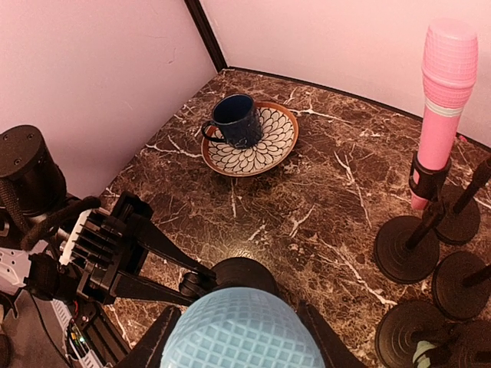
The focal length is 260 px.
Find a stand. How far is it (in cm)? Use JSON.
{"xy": [457, 228], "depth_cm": 31.7}
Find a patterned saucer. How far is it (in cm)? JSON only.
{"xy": [231, 161], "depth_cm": 54.0}
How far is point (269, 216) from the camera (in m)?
0.459
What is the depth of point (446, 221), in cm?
32.9
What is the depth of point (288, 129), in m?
0.527
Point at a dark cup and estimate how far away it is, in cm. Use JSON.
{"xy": [238, 130], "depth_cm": 50.0}
